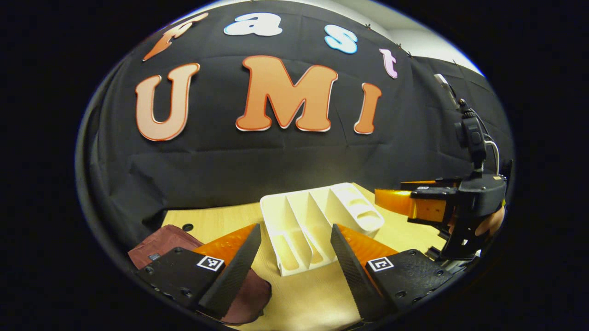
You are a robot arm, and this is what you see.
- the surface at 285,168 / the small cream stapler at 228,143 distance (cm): No small cream stapler in view.
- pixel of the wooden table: 216,220
